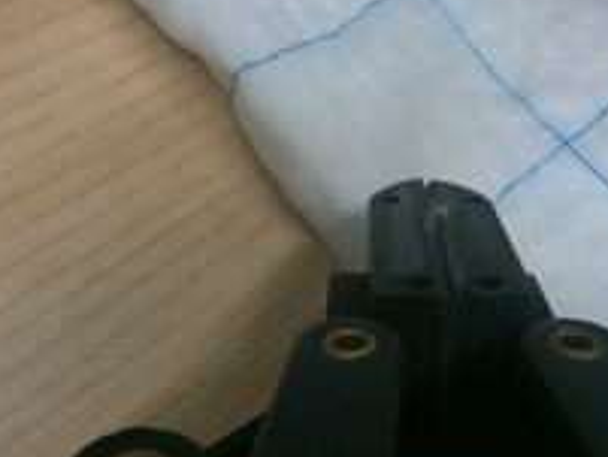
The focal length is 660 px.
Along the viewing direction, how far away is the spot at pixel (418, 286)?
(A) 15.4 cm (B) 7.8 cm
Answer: (B) 7.8 cm
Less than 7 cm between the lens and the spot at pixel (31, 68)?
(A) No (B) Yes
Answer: (A) No
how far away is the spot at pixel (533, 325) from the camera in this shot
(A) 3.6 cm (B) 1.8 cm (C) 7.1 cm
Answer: (C) 7.1 cm
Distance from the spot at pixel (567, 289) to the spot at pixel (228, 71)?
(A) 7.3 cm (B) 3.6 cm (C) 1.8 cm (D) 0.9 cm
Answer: (A) 7.3 cm
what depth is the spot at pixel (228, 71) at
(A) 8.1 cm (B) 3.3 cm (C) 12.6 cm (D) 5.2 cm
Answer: (C) 12.6 cm
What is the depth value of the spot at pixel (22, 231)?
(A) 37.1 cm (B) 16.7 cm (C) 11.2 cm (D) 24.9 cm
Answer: (C) 11.2 cm
